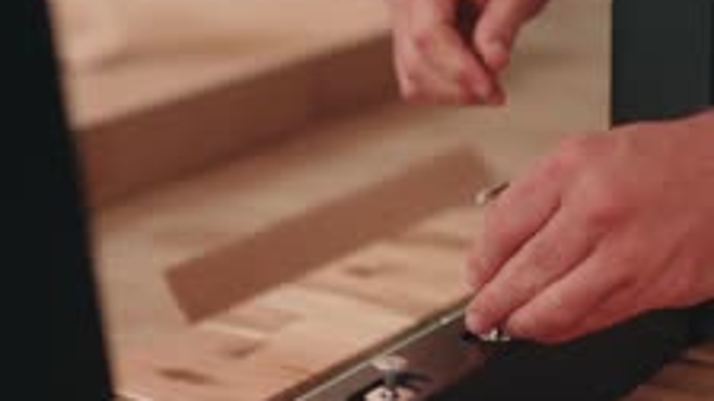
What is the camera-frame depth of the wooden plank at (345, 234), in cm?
107.4
